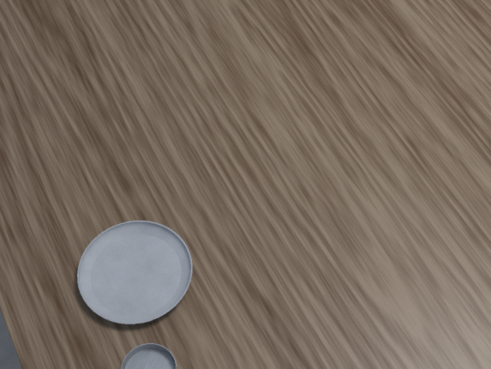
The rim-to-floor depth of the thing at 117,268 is 0.4 inches.
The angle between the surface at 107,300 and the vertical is 90 degrees.
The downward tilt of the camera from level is 57 degrees.
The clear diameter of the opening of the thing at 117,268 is 5.7 inches.
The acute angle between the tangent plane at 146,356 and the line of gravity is 90 degrees.
